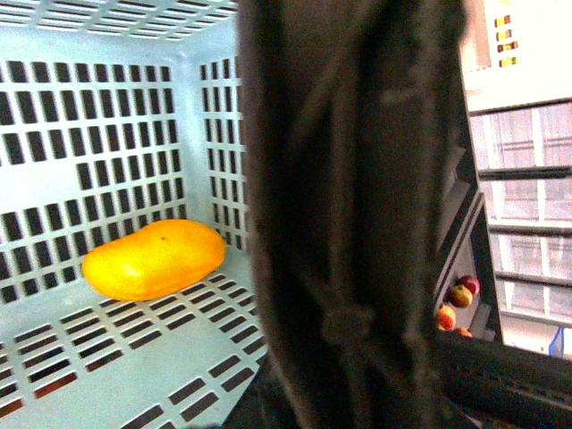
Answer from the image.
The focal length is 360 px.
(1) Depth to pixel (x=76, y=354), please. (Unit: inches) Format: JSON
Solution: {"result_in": 9.6}
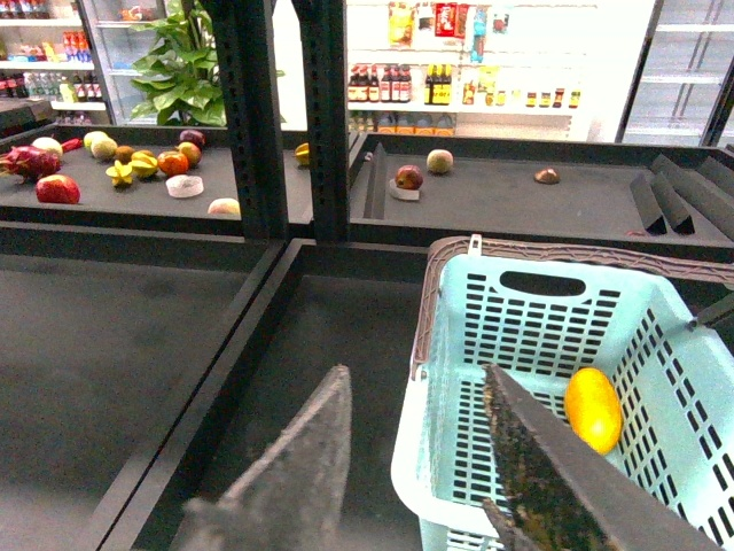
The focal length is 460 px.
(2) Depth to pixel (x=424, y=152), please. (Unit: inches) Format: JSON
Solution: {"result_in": 63.1}
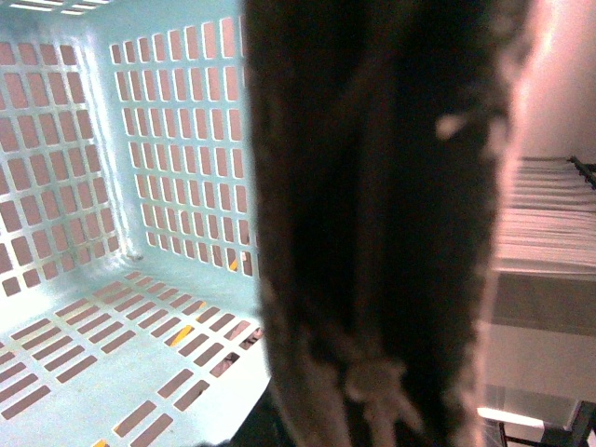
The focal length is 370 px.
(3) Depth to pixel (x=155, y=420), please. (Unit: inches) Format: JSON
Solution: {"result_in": 8.1}
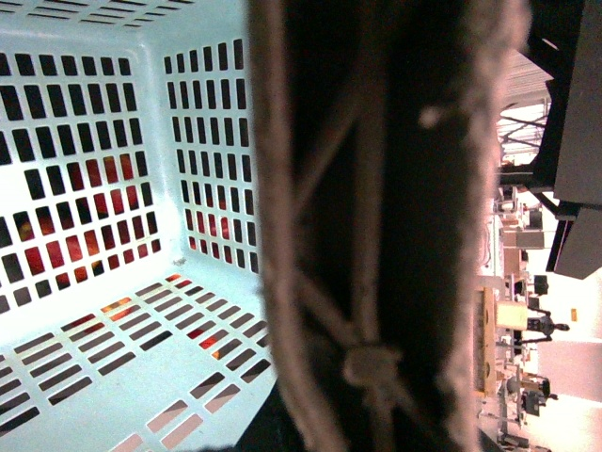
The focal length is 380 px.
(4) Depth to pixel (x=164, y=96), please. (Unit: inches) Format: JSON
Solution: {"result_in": 11.3}
